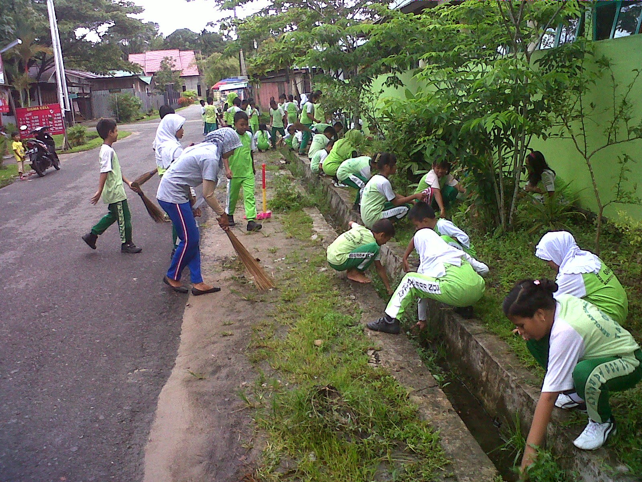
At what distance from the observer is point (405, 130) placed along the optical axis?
6.84 m

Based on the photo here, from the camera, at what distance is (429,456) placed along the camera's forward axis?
2.97 metres

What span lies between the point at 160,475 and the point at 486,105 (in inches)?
162

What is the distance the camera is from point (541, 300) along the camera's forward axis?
265 centimetres

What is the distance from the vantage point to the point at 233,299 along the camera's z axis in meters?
5.31

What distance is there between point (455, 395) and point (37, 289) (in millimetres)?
4291

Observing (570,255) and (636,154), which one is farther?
(636,154)

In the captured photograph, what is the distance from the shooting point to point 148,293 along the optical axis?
5.56m

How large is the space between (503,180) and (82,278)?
472cm

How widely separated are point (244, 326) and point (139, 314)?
3.56 feet

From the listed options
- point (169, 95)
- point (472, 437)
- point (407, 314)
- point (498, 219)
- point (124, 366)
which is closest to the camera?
point (472, 437)

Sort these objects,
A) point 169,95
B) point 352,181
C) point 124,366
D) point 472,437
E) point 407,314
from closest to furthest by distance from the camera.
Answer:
1. point 472,437
2. point 124,366
3. point 407,314
4. point 352,181
5. point 169,95

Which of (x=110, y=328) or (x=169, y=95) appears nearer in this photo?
(x=110, y=328)

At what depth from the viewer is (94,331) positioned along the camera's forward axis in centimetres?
470

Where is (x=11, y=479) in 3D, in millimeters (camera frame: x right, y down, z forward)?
(-1669, 1288, 2949)

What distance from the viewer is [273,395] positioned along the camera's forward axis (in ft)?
11.9

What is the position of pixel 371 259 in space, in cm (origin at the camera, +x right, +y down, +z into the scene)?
(50, 18, 540)

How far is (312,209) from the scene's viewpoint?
888 centimetres

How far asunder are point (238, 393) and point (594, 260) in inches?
96.0

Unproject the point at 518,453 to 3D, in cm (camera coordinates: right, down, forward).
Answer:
(109, 118, 303)

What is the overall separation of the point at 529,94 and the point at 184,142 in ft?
51.3

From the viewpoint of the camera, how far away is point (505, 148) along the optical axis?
5.76 metres

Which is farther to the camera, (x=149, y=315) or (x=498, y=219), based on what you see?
(x=498, y=219)
